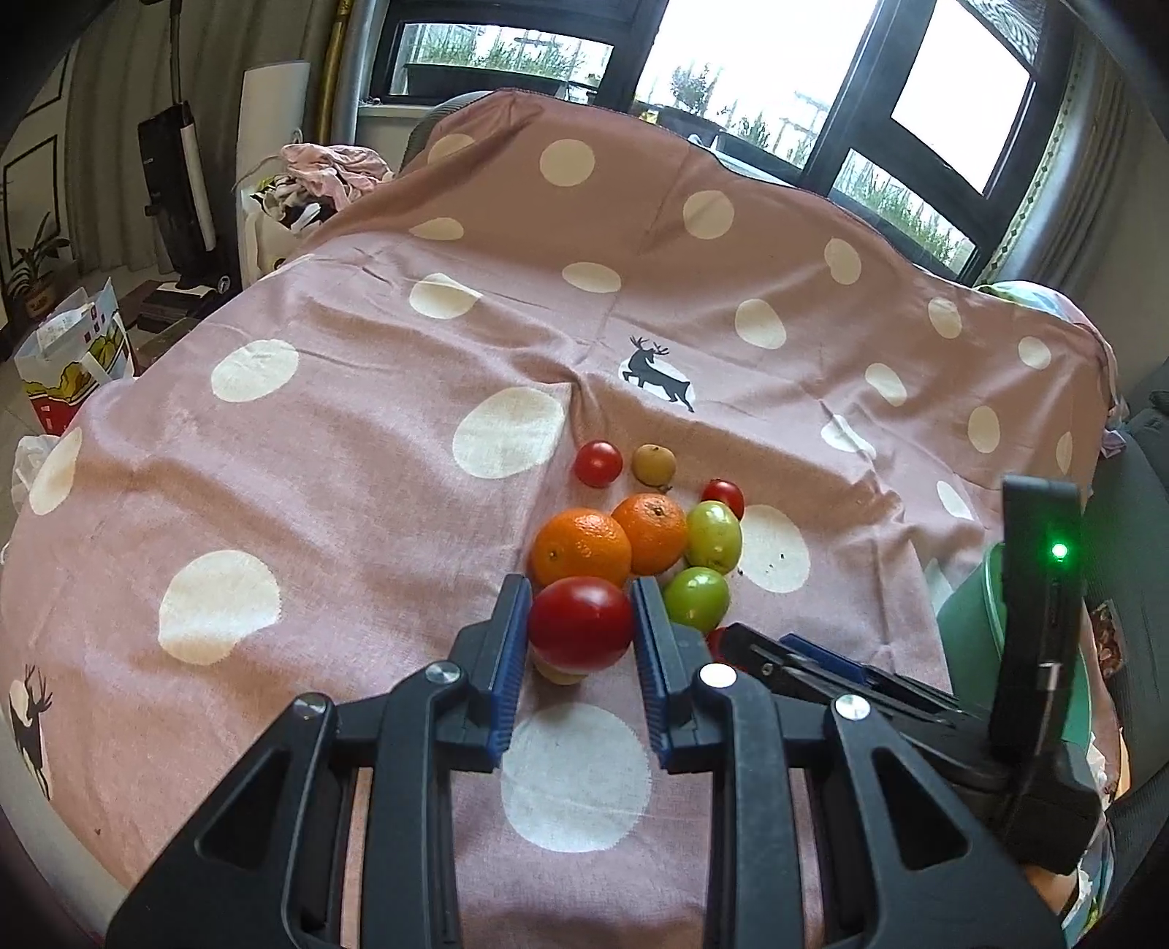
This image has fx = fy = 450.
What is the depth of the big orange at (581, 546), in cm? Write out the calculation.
Real size ≈ 4.3 cm
Edge pixels: (532, 546), (630, 547)
Size in the image = sqrt((630 - 532)^2 + (547 - 546)^2) = 98 px
Depth = focal length * real size / size in the image = 450 * 4.3 / 98 = 19.7 cm
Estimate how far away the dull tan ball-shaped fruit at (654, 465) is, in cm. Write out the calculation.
Real size ≈ 2.8 cm
Edge pixels: (632, 460), (675, 471)
Size in the image = sqrt((675 - 632)^2 + (471 - 460)^2) = 44 px
Depth = focal length * real size / size in the image = 450 * 2.8 / 44 = 28.6 cm
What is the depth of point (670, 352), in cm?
39.5
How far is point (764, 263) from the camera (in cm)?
47.3
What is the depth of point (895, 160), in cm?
76.2
